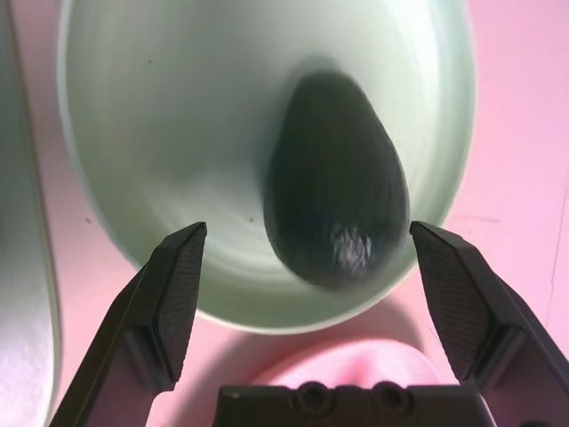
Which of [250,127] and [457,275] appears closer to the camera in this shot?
[457,275]

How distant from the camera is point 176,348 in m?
0.093

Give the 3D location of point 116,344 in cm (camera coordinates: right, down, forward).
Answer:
(-3.4, 2.8, 7.3)

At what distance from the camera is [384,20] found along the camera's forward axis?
6.96 inches

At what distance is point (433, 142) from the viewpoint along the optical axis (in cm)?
20.6

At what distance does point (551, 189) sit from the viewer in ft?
0.920

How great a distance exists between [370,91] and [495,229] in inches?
6.02

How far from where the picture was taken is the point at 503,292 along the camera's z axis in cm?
8.1

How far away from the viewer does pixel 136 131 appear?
139 millimetres

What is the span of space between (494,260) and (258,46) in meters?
0.230

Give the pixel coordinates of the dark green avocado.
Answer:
(333,209)

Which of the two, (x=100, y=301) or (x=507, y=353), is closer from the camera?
(x=507, y=353)

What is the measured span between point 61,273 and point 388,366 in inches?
6.93

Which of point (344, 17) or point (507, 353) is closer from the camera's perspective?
point (507, 353)

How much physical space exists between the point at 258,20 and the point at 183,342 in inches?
5.15

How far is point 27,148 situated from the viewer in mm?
124

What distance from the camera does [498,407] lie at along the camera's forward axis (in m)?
0.078

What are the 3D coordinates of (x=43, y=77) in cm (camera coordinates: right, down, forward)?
(-8.3, -4.7, 12.2)
